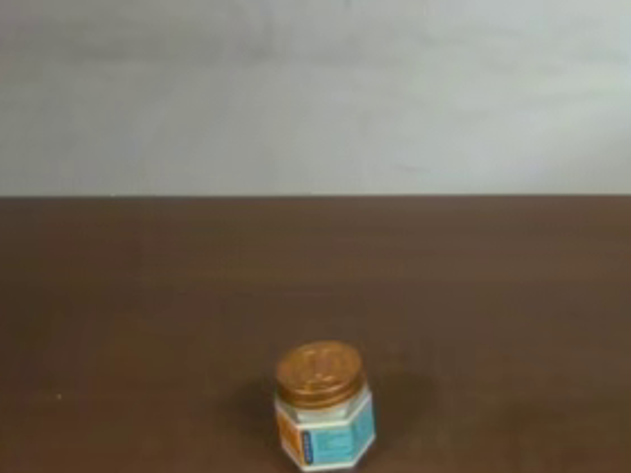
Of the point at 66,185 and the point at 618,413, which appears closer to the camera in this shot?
the point at 618,413

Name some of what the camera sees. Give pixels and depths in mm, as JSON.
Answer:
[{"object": "small gold-lidded jar", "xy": [325, 406], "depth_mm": 327}]

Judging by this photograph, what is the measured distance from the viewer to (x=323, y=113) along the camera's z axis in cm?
61.8

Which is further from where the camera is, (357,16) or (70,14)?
(70,14)

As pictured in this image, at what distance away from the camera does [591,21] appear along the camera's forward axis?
21.33 inches

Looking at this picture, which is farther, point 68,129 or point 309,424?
point 68,129

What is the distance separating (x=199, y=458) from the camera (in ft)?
1.210

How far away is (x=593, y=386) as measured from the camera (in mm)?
376

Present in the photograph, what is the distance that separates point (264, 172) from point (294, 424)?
34.8 cm

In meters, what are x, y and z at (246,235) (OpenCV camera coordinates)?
(-0.049, 0.000, 0.589)

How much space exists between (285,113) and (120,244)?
163 mm

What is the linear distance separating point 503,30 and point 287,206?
8.97 inches

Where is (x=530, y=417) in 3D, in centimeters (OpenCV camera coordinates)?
(11.0, 9.4, 36.1)

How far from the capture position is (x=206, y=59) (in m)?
0.618

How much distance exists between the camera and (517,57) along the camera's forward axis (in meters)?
0.566

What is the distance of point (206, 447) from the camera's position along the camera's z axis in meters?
0.375

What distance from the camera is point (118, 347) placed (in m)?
0.466

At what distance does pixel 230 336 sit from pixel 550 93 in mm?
315
